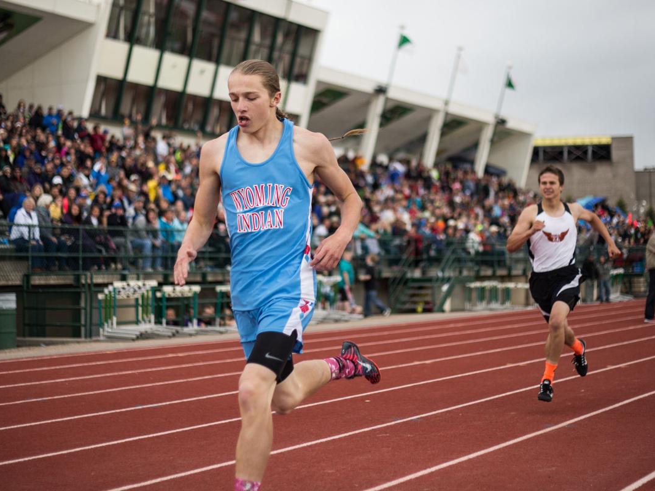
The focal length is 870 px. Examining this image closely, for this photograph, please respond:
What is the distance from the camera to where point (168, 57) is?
29.7 m

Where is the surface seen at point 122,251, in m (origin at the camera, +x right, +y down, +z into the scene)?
(-3.91, 0.12, 16.68)

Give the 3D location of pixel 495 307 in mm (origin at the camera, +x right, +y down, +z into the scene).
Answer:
(4906, 1806, 25599)

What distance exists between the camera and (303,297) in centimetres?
457

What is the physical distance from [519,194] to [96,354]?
35509 mm

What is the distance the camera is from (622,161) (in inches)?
2902

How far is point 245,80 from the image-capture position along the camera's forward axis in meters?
4.57

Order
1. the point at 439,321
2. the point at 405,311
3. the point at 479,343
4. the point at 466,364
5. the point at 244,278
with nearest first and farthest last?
the point at 244,278 → the point at 466,364 → the point at 479,343 → the point at 439,321 → the point at 405,311

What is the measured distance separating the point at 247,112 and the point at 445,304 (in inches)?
806

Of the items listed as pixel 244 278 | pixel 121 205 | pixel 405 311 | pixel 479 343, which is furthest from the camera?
pixel 405 311

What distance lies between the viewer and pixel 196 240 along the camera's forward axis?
15.8ft

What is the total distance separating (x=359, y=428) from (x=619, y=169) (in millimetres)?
71395

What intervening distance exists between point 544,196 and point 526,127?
4653 centimetres

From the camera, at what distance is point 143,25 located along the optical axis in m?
28.5

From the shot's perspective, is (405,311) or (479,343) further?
(405,311)

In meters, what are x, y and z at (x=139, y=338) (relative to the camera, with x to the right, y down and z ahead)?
(-3.46, 1.71, 16.04)

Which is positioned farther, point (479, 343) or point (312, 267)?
point (479, 343)

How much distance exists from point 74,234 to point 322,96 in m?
24.2

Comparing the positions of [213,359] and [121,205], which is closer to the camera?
[213,359]

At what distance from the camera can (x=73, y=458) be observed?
6201 mm

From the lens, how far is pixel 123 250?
16.7m

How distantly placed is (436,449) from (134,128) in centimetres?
2087

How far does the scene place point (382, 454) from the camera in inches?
240
